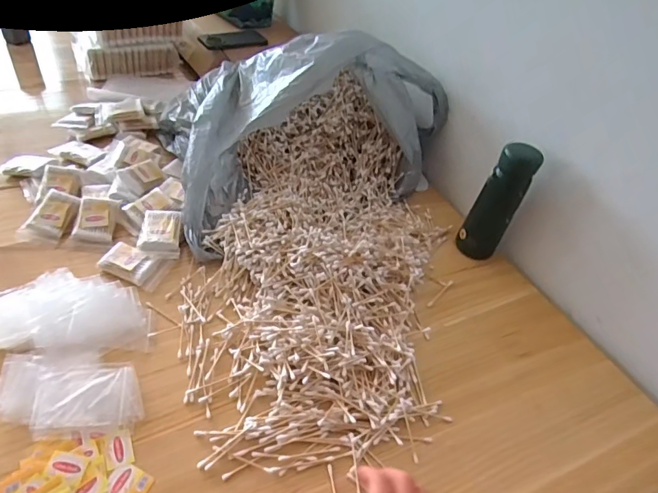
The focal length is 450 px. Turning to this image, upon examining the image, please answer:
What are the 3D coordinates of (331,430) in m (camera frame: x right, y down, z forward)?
(0.002, 0.203, 0.498)

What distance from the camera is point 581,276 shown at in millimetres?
635

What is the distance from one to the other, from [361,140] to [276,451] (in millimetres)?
559

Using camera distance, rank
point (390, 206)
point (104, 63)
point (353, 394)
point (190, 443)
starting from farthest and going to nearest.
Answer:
point (104, 63)
point (390, 206)
point (353, 394)
point (190, 443)

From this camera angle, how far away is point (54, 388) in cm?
46.6

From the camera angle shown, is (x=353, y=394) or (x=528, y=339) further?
(x=528, y=339)

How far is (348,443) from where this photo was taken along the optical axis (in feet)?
1.617

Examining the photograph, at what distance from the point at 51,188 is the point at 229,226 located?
287mm

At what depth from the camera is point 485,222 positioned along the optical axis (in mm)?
685

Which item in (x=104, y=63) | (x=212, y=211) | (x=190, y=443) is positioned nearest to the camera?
(x=190, y=443)

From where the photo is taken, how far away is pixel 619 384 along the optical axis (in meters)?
0.572

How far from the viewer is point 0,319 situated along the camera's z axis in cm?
50.3

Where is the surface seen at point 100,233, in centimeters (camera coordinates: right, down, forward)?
(-33.8, -1.9, 63.9)

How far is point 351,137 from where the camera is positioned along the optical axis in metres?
0.832

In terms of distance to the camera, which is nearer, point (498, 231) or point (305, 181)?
point (498, 231)

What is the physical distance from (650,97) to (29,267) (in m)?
0.763

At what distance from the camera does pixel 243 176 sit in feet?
2.482

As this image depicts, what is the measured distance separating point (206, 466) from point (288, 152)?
1.745 feet

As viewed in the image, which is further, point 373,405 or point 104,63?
point 104,63

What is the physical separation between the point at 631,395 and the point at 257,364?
0.444m

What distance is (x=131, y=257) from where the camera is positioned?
0.613 meters

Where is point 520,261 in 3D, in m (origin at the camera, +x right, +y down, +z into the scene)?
(0.290, 0.024, 0.715)

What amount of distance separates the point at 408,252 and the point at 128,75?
78.6 cm
